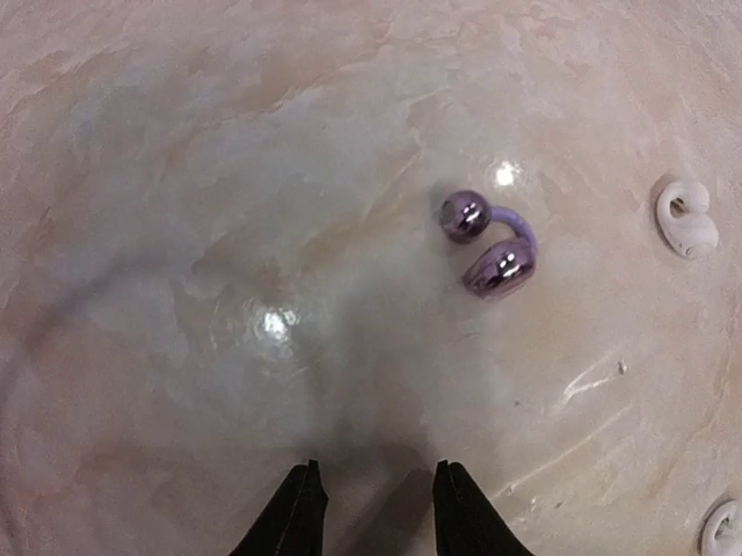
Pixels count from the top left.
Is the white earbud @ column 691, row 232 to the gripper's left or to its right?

Right, no doubt.

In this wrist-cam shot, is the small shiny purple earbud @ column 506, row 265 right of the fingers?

Yes

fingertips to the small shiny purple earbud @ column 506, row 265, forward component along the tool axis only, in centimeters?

Around 2.4 cm forward.

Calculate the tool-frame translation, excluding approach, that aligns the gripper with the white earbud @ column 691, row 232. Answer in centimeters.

It's 10.2 cm right and 5.5 cm up.

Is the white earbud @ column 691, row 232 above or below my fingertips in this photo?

In the photo, the white earbud @ column 691, row 232 is above the fingertips.

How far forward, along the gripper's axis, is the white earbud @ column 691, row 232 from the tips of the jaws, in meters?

Approx. 0.036 m.

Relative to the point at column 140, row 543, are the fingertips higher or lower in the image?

In the image, the fingertips appear higher than the point at column 140, row 543.

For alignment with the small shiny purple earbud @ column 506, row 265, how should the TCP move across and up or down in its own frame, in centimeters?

Go 3.1 cm right and 4.8 cm up.

